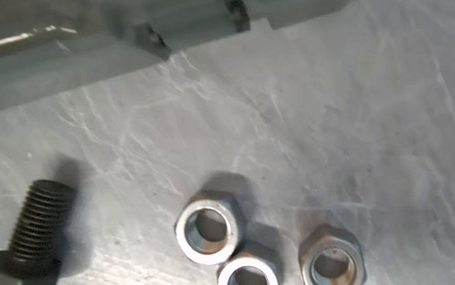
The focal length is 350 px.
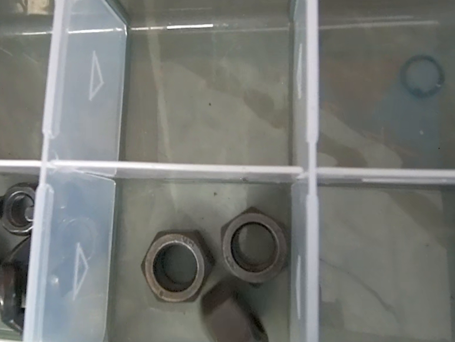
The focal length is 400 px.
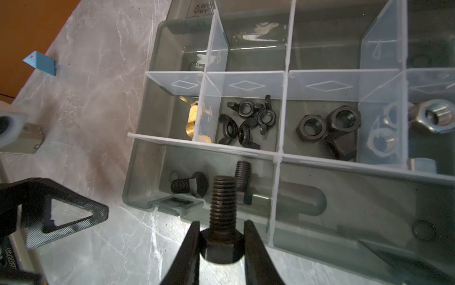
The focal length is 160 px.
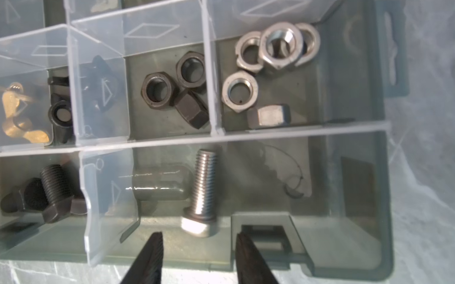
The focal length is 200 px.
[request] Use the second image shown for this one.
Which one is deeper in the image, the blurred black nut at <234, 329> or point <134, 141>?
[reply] point <134, 141>
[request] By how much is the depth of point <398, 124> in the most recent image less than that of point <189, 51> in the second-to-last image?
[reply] 0.081 m
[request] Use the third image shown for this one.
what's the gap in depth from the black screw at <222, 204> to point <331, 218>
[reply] 0.063 m
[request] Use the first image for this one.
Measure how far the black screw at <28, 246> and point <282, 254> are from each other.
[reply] 0.095 m
